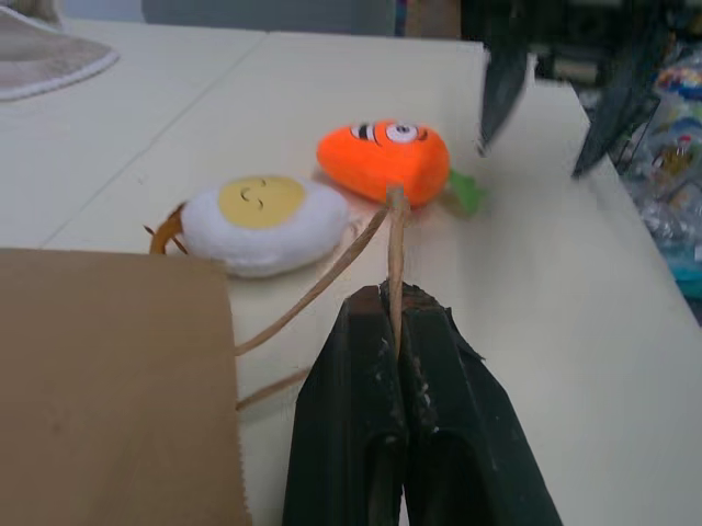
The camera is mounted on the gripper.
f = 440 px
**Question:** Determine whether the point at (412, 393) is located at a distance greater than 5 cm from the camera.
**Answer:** yes

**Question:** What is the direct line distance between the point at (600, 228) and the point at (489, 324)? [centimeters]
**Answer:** 12.2 cm

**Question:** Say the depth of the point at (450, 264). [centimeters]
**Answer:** 25.2 cm

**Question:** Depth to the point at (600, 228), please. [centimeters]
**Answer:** 28.0 cm

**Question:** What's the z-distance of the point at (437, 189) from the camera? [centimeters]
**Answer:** 28.0 cm

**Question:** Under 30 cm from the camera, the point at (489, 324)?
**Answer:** yes

